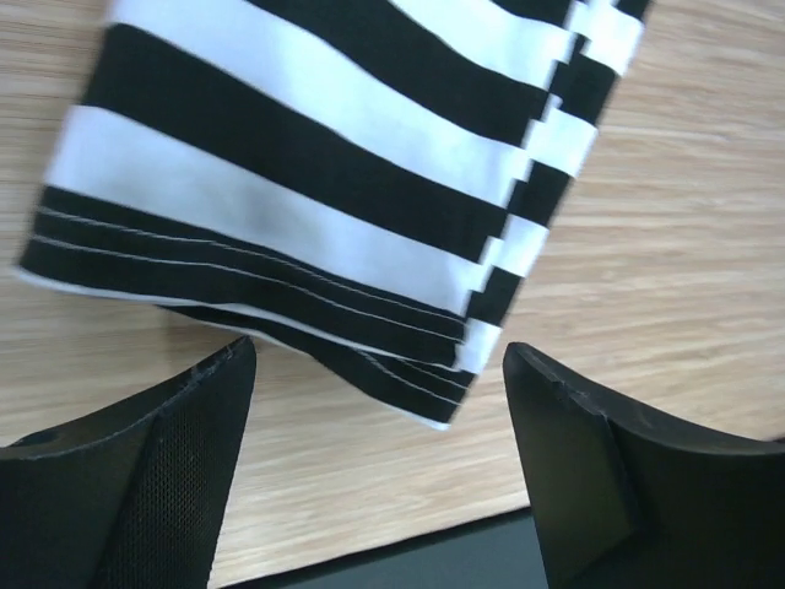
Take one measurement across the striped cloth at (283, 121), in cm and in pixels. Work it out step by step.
Physical span ≈ 13.8 cm
Edge pixels: (99, 56), (551, 216)
Apparent span = √((551 - 99)² + (216 - 56)²) = 479 px
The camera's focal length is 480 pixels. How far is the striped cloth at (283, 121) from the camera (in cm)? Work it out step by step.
Distance from the camera = focal length × physical span / apparent span = 480 × 13.8 / 479 = 13.8 cm
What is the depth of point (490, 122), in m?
0.150
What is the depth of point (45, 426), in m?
0.136
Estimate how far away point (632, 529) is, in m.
0.077
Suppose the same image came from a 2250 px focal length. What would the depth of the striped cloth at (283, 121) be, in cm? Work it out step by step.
Distance from the camera = focal length × physical span / apparent span = 2250 × 13.8 / 479 = 64.8 cm
